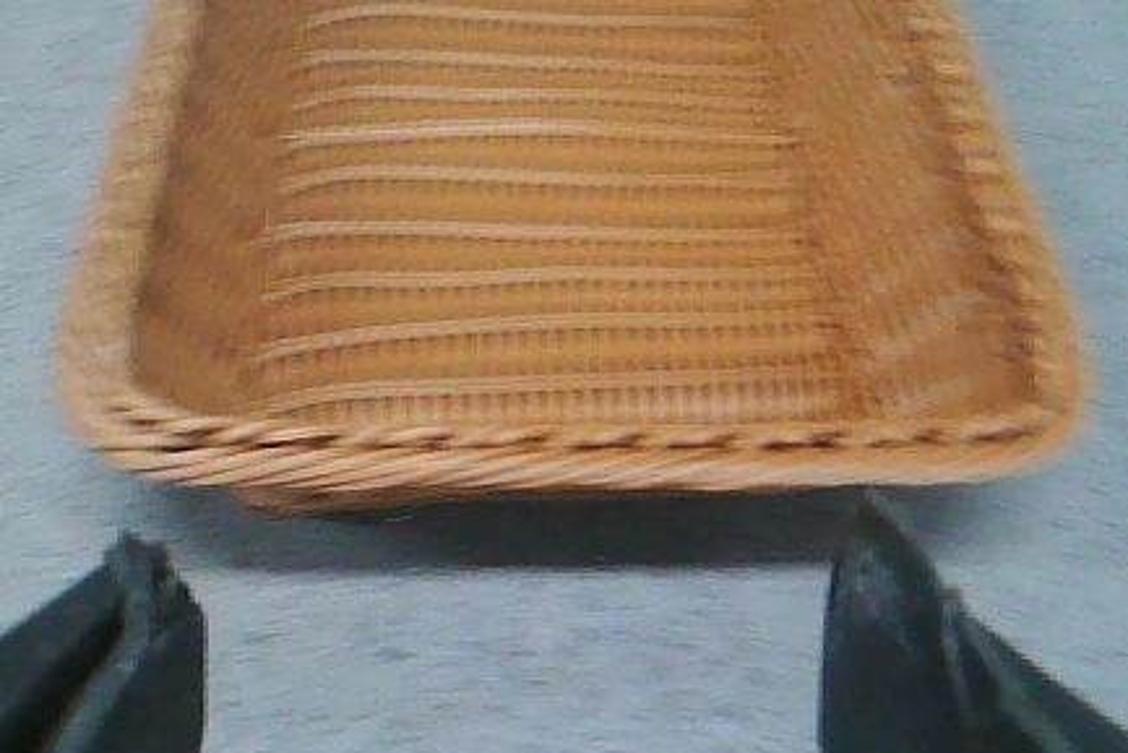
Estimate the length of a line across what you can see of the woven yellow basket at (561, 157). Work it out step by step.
Actual size ~ 23.9 cm
Edges: (113, 151), (1006, 151)
Size in pixels = 1006 - 113 = 893 px
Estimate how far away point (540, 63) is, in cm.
45.2
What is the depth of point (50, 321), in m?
0.379
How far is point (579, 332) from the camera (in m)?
0.372
